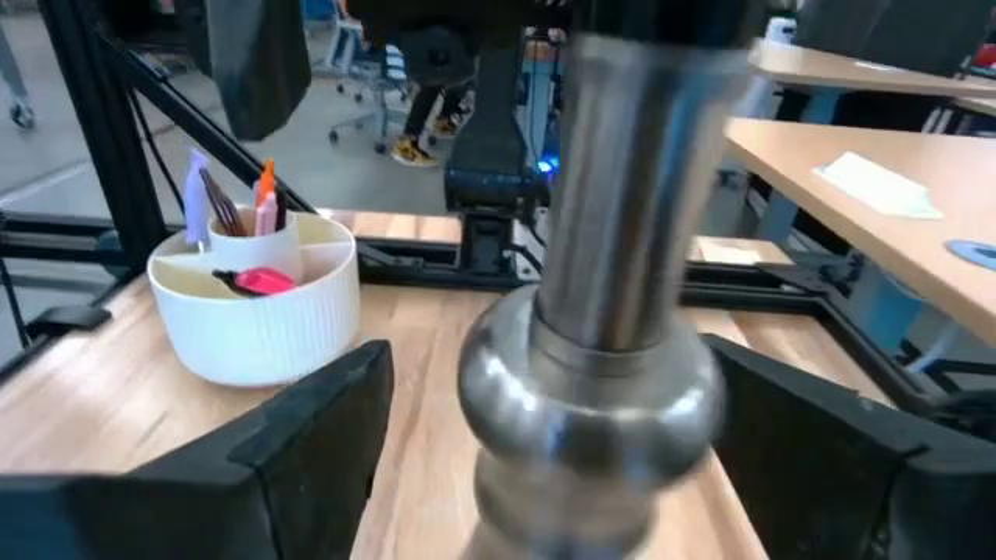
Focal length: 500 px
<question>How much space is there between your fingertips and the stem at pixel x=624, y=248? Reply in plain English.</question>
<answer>I'd put it at 0.044 m.</answer>
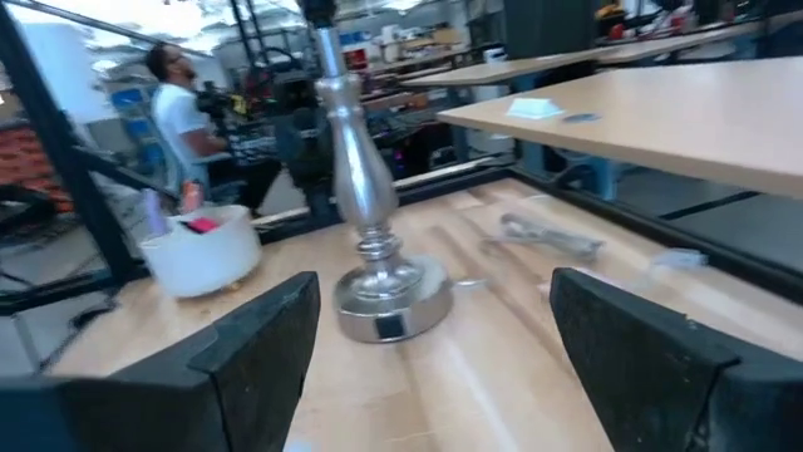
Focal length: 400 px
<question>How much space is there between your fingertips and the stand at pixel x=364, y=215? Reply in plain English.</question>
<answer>I'd put it at 0.276 m.</answer>
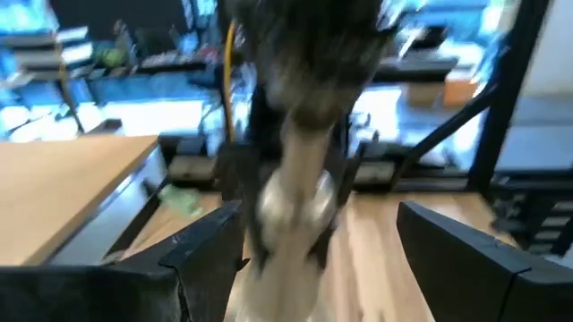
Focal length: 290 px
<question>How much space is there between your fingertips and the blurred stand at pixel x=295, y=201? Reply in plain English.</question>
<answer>I'd put it at 0.058 m.</answer>
